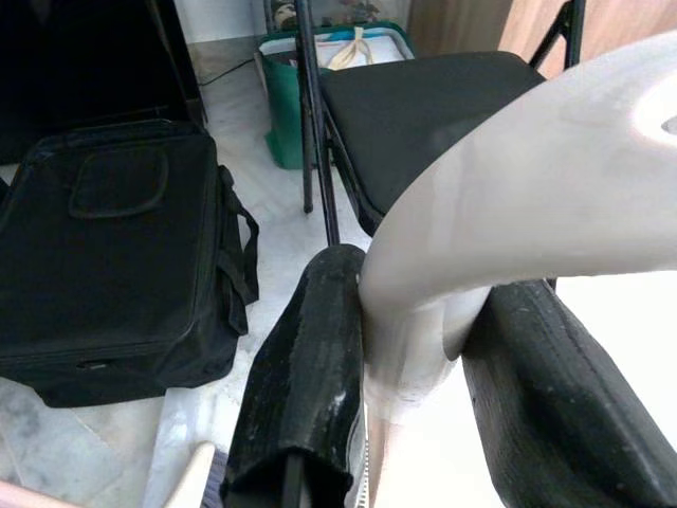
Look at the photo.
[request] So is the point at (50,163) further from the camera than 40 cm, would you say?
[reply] Yes
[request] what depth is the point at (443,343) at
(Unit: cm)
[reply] 7.3 cm
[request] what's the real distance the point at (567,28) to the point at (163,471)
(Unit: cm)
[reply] 97.5 cm
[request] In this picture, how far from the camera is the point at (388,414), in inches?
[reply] 4.0 in
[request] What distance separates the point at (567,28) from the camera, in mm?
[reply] 669 mm
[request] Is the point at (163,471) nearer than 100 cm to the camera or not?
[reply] Yes
